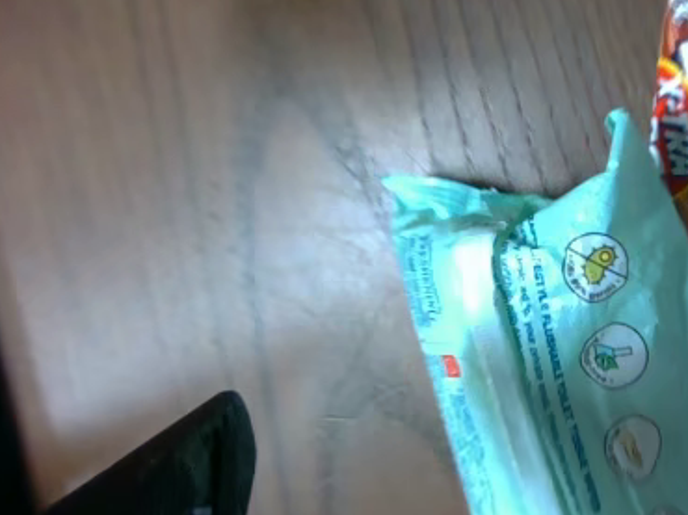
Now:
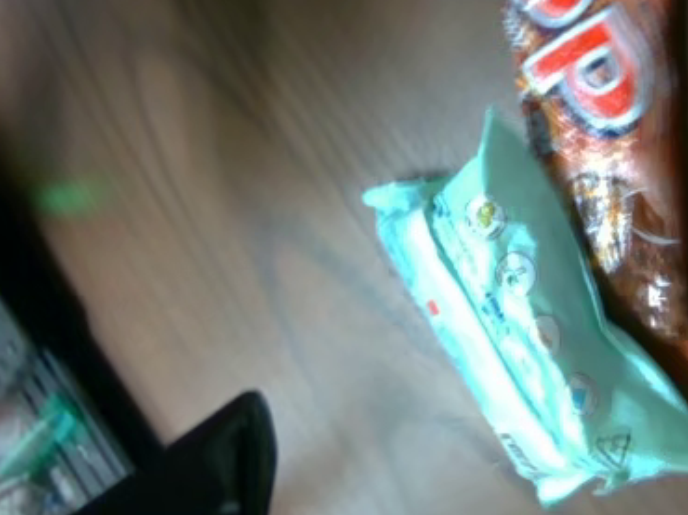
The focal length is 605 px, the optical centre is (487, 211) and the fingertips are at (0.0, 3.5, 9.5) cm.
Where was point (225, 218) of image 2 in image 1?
[223, 56]
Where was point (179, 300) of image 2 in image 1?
[101, 140]
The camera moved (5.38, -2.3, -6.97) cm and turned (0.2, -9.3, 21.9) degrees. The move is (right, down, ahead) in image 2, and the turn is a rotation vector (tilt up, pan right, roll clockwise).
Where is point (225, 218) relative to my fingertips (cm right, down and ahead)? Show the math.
In image 1: (223, 56)
Lens distortion: small
With the camera's turn undone = (223, 56) rotated by (-0.2, 9.3, -21.9) degrees = (296, 153)
Shift in x = 296 − 225 = 71 px
Pixels from centre = 296 − 487 = -191 px
Depth = (focal length × move right − pixels from centre × move ahead) / shift = (605 × 5.38 − (-191) × (-6.97)) / 71 = (3254.9 − 1331.27) / 71 = 1923.63 / 71 = 27.1 cm
Right of the camera = (x − centre x) × depth / focal length = (225 − 487) × 27.1 / 605 = -11.7 cm
Down from the camera = (y − centre y) × depth / focal length = (218 − 211) × 27.1 / 605 = 0.3 cm
From the fingertips = (right, down, depth) − fingertips = (-11.7, 0.3, 27.1) − (0.0, 3.5, 9.5) = (-11.7, -3.2, 17.6) cm
Between the fingers? no
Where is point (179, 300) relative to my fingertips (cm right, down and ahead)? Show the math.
In image 1: (101, 140)
Lens distortion: small
With the camera's turn undone = (101, 140) rotated by (-0.2, 9.3, -21.9) degrees = (227, 267)
Shift in x = 227 − 179 = 48 px
Pixels from centre = 227 − 487 = -260 px
Depth = (focal length × move right − pixels from centre × move ahead) / shift = (605 × 5.38 − (-260) × (-6.97)) / 48 = (3254.9 − 1812.2) / 48 = 1442.7 / 48 = 30.1 cm
Right of the camera = (x − centre x) × depth / focal length = (179 − 487) × 30.1 / 605 = -15.3 cm
Down from the camera = (y − centre y) × depth / focal length = (300 − 211) × 30.1 / 605 = 4.4 cm
From the fingertips = (right, down, depth) − fingertips = (-15.3, 4.4, 30.1) − (0.0, 3.5, 9.5) = (-15.3, 0.9, 20.6) cm
Between the fingers? no
